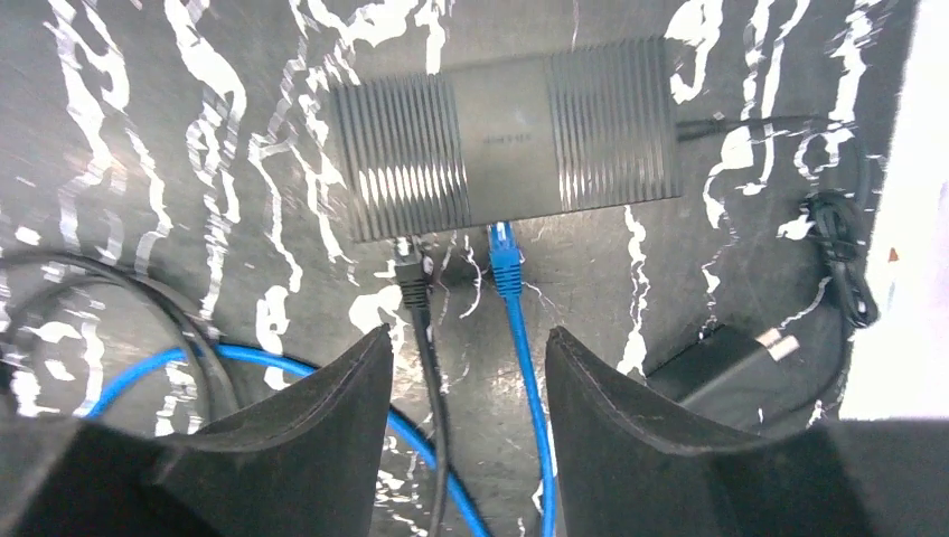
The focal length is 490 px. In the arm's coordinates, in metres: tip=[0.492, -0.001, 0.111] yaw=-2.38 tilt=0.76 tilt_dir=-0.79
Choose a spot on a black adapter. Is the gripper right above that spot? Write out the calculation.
Black adapter: at (723, 377)
Spot straight below the gripper: (460, 290)
Offset right in the picture ≈ 0.115 m
Offset up in the picture ≈ -0.035 m
Picture right, in the arm's axes = (cos(yaw), sin(yaw)) = (cos(-2.38), sin(-2.38)) = (-0.724, -0.690)
Picture up, in the arm's axes = (-sin(yaw), cos(yaw)) = (0.690, -0.724)
Move = offset right × picture right + offset up × picture up = 0.115 × (-0.724, -0.690) + (-0.035) × (0.690, -0.724) = (-0.107, -0.054) m
Goal = tip + move = (0.492, -0.001) + (-0.107, -0.054) = (0.385, -0.055) m
Length of the move = √((-0.107)² + (-0.054)²) = 0.120 m
Lined up (within 0.02 m)? 0.120 ≥ 0.02, so no
